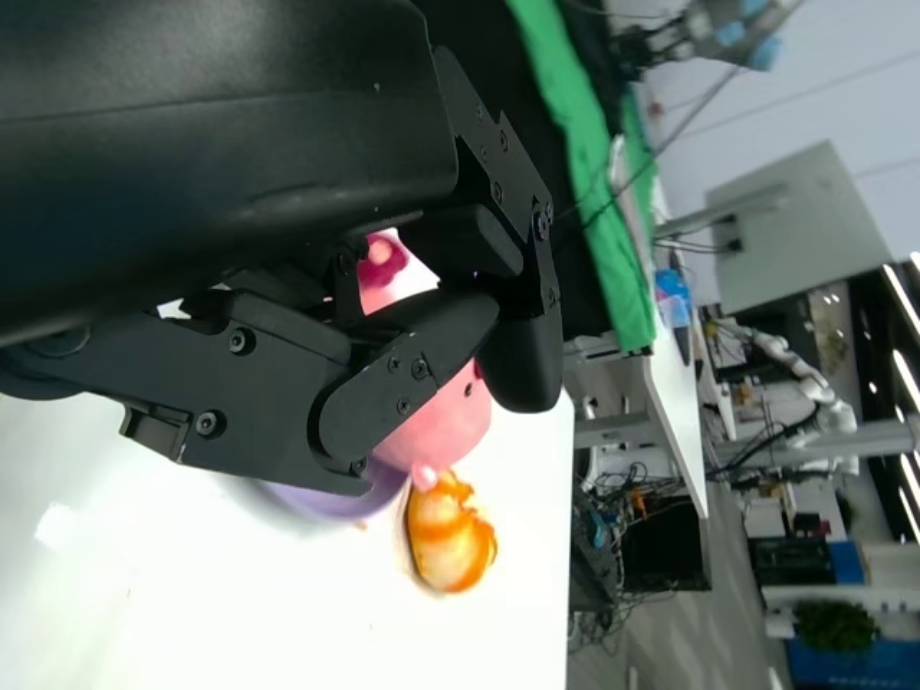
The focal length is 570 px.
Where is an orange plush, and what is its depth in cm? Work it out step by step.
Position in the image: (449, 536)
Edges: (410, 552), (482, 516)
Size in pixels = sqrt((482 - 410)^2 + (552 - 516)^2) = 80 px
Physical size: about 6.9 cm
Distance = focal length * physical size / size in pixels = 570 * 6.9 / 80 = 49.2 cm
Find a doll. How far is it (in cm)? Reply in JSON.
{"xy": [439, 417], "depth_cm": 36.6}
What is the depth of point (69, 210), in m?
0.05
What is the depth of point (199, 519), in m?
0.31
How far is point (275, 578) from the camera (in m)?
0.34
